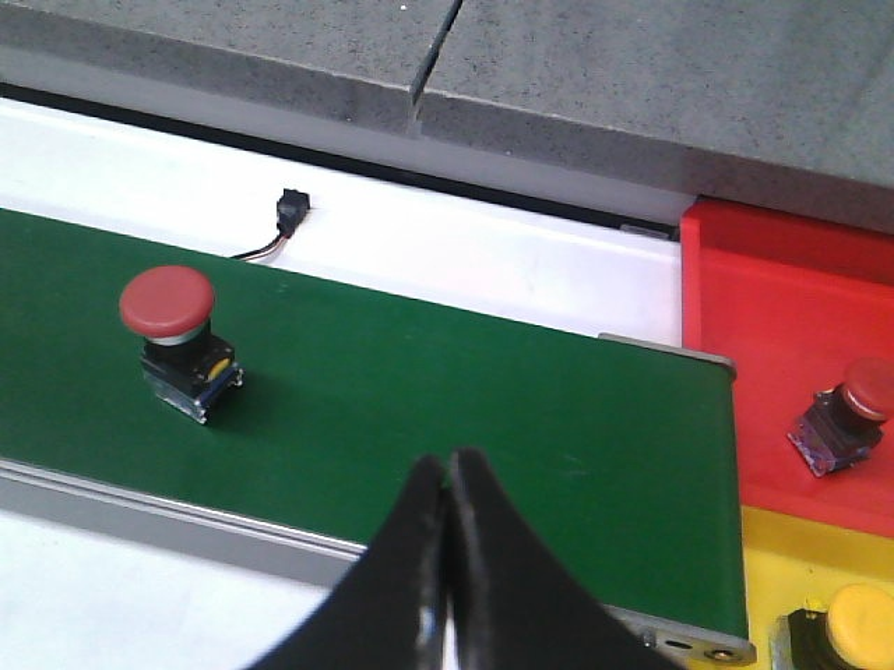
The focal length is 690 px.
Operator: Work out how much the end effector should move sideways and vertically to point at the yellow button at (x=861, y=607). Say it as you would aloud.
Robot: right by eighteen centimetres, down by fifteen centimetres
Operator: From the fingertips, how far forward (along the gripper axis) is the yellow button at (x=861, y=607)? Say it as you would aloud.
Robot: fourteen centimetres
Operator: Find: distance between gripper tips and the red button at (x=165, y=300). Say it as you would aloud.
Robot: twenty-one centimetres
